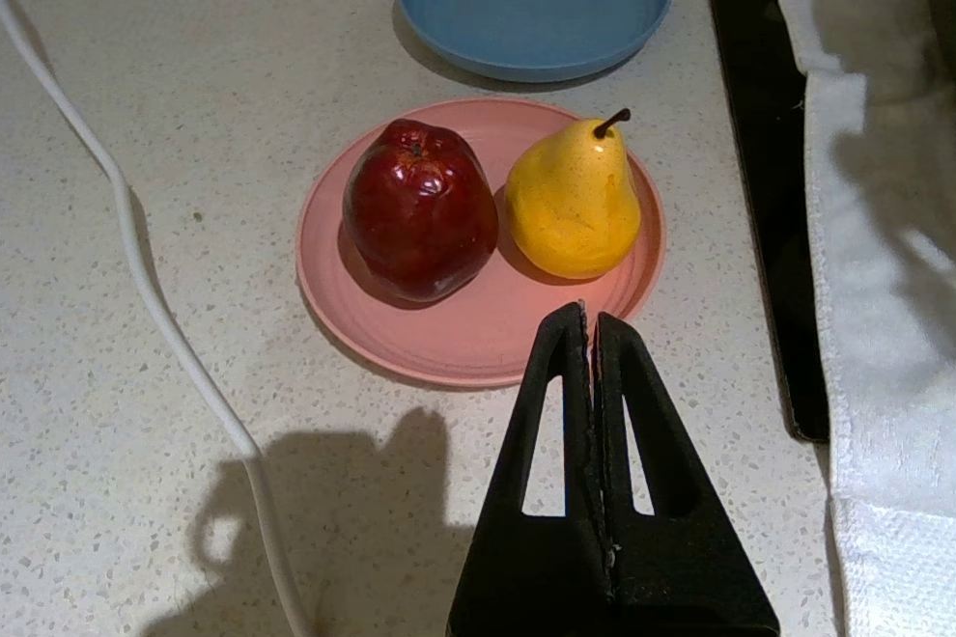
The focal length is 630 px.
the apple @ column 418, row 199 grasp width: 6.5 centimetres
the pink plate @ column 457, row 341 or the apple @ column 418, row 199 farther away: the pink plate
